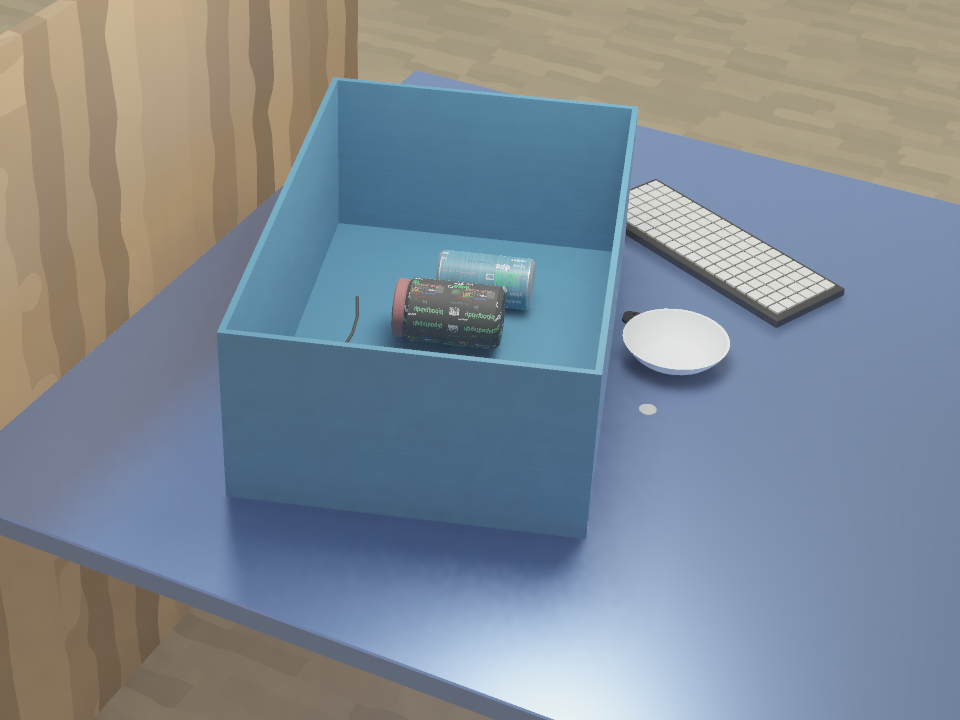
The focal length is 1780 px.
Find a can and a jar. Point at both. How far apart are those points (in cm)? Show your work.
Can: pixel (491, 273), depth ~ 224.9 cm
Jar: pixel (448, 312), depth ~ 216.6 cm
Gap across the image ~ 7.4 cm
Depth gap = 224.9 - 216.6 = 8.3 cm
Distance = sqrt(gap across the image**2 + depth gap**2) = sqrt(7.4**2 + 8.3**2) = 11.1 cm
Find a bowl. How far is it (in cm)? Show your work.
Pixel: (676, 341)
Opposite edges: (625, 342), (729, 342)
Size in the image = 729 - 625 = 104 px
Real size ~ 12.9 cm
Distance = focal length * real size / size in the image = 1780 * 12.9 / 104 = 220.8 cm
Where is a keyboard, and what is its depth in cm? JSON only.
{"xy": [725, 255], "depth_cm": 239.0}
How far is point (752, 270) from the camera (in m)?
2.362
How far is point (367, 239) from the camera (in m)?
2.414
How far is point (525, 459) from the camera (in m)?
1.881
